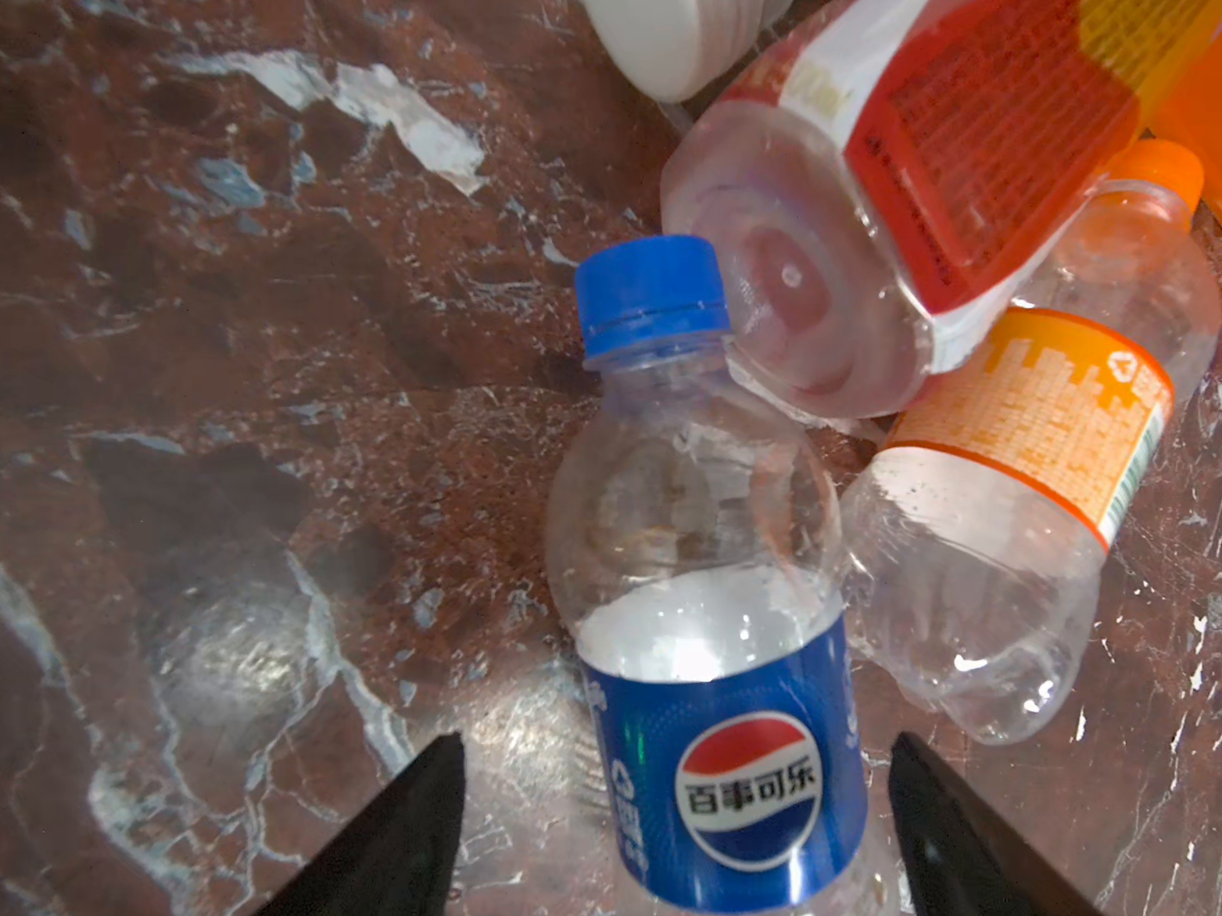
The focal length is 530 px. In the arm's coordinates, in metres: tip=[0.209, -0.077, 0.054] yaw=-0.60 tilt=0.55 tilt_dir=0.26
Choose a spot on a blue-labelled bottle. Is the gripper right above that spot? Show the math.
Blue-labelled bottle: at (696, 555)
Going straight down, the gripper lands at: (670, 771)
Offset right in the image ≈ 0.002 m
Offset up in the image ≈ 0.038 m
Image right, in the arm's axes = (cos(yaw), sin(yaw)) = (cos(-0.60), sin(-0.60)) = (0.825, -0.565)
Image up, in the arm's axes = (-sin(yaw), cos(yaw)) = (0.565, 0.825)
Move = offset right × image right + offset up × image up = 0.002 × (0.825, -0.565) + 0.038 × (0.565, 0.825) = (0.023, 0.030) m
Target = tip + move = (0.209, -0.077) + (0.023, 0.030) = (0.232, -0.047) m
Distance to move = √(0.023² + 0.030²) = 0.038 m
Lined up (within 0.02 m)? 0.038 ≥ 0.02, so no
